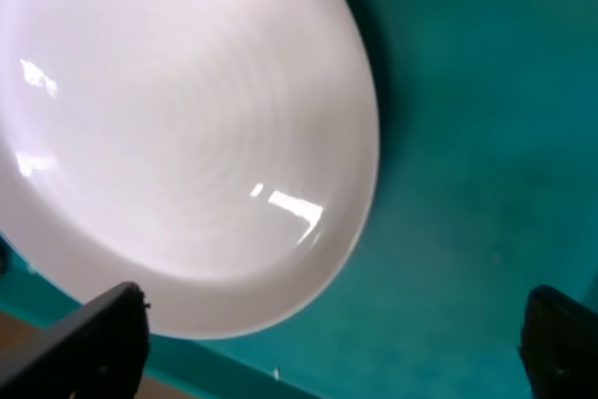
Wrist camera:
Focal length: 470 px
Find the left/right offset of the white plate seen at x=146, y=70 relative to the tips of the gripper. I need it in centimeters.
7.4 centimeters left to line up with the white plate seen at x=146, y=70.
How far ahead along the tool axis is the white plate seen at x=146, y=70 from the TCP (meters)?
That'd be 0.105 meters.
